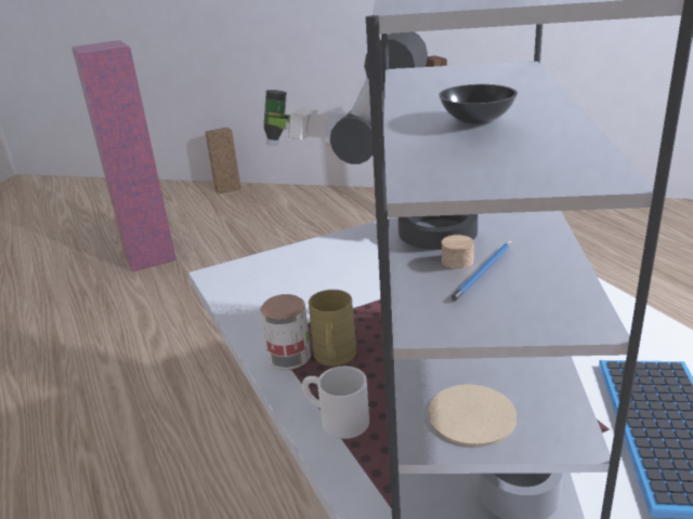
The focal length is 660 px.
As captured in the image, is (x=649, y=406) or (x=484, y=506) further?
(x=649, y=406)

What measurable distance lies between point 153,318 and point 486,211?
2.293 metres

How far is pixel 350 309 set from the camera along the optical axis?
108.4cm

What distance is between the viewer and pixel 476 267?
0.747m

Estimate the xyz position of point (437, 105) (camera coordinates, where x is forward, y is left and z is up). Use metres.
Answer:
(0.804, -0.111, 0.188)

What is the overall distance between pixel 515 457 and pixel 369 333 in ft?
1.720

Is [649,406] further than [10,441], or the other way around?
[10,441]

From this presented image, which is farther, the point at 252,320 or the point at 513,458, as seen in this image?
the point at 252,320

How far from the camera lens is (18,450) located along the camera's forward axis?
2.024m

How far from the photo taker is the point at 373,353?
1.138 m

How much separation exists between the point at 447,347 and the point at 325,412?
0.383 m

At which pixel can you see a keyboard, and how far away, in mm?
(658, 431), 906 mm

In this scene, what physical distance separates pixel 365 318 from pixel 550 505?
0.525 m

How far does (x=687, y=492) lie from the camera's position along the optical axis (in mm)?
814

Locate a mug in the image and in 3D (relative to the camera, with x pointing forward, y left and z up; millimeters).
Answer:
[332,327], at (1077, 22, -110)

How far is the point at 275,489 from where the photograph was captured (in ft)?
5.961

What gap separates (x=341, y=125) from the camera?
4.585 feet

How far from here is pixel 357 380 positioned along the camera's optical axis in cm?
98.3

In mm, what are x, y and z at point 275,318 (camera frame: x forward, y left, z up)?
(1060, 114, -95)

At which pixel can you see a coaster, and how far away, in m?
[472, 415], 0.744 m
